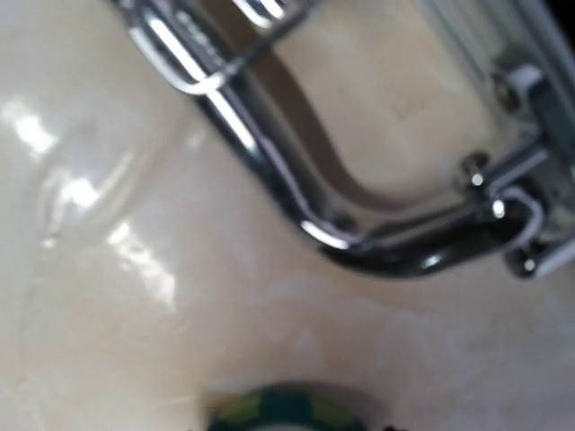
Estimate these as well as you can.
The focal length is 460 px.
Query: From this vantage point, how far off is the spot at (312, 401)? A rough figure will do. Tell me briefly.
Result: About 4 inches from the camera.
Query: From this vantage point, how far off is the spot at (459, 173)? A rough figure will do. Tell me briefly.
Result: About 2 inches from the camera.
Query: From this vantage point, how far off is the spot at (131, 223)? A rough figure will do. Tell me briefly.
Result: About 3 inches from the camera.
